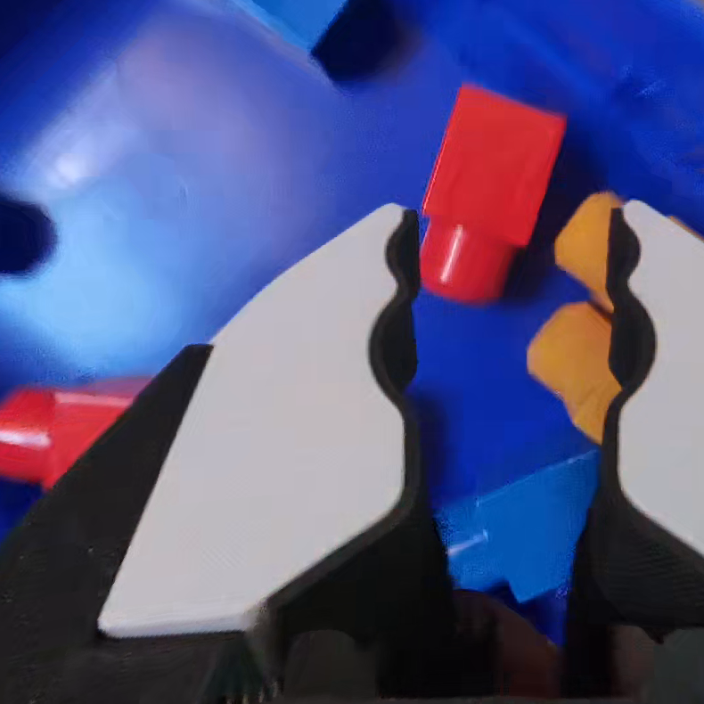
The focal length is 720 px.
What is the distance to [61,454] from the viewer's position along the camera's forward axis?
0.722 ft

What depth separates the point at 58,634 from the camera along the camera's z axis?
0.072m

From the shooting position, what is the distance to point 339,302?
0.339 feet

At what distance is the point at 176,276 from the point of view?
9.60 inches

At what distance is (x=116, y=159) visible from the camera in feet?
0.799

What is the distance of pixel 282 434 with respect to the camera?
3.38 inches

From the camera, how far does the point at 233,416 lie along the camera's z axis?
8.9 centimetres
